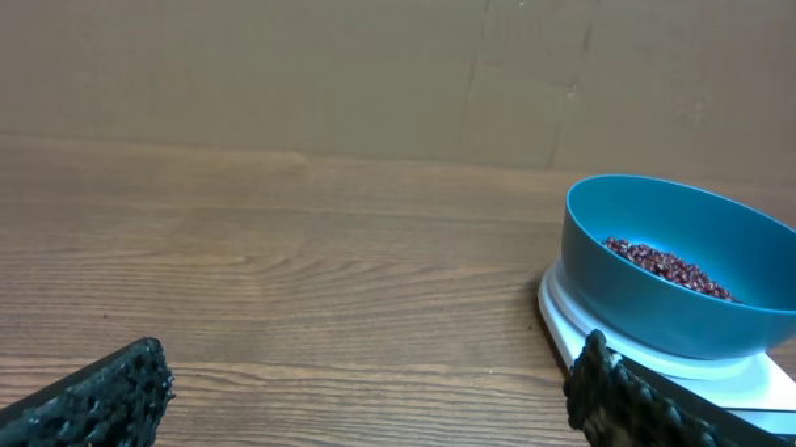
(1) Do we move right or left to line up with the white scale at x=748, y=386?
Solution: I'd say right.
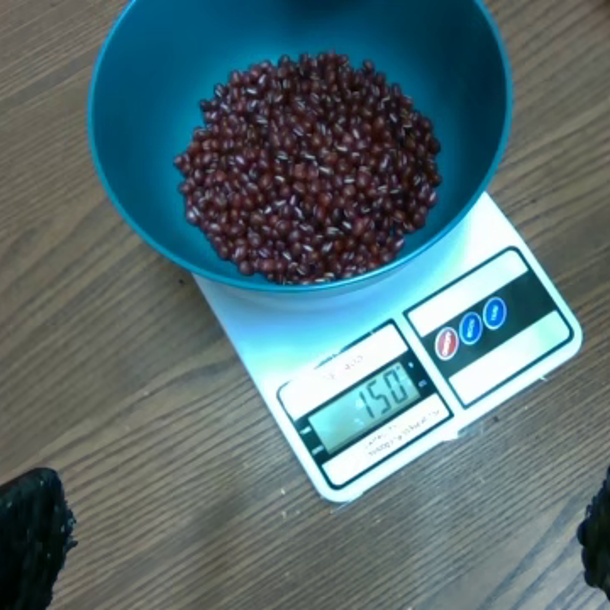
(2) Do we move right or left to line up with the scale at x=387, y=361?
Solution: I'd say right.
